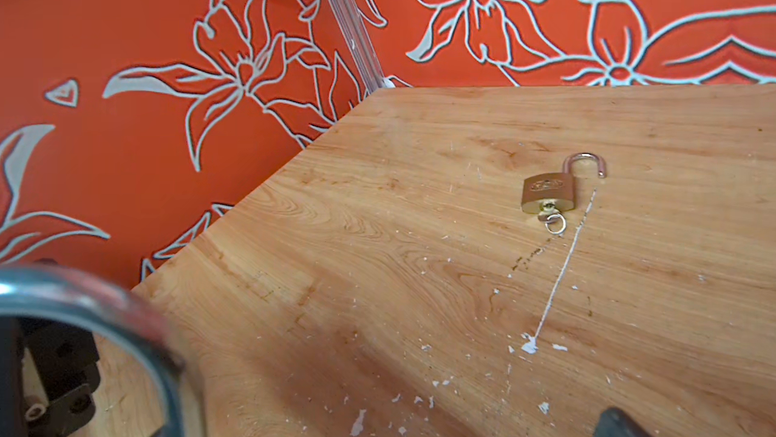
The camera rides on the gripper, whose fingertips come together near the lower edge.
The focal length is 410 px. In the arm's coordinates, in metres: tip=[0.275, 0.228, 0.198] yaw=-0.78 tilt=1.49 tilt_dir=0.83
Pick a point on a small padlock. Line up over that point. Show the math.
Small padlock: pixel (549, 192)
Where the gripper would land: below the picture
Gap right in the picture ~ 0.097 m
Gap up in the picture ~ 0.284 m
Picture right, in the arm's axes = (cos(yaw), sin(yaw)) = (cos(-0.78), sin(-0.78)) = (0.711, -0.703)
Picture up, in the arm's axes = (-sin(yaw), cos(yaw)) = (0.703, 0.711)
Move = gap right * picture right + gap up * picture up = 0.097 * (0.711, -0.703) + 0.284 * (0.703, 0.711) = (0.269, 0.134) m
Goal = tip + move = (0.275, 0.228) + (0.269, 0.134) = (0.544, 0.362) m
Length of the move = sqrt(0.269**2 + 0.134**2) = 0.301 m
Lined up before the move (within 0.02 m)? 0.301 >= 0.02, so no
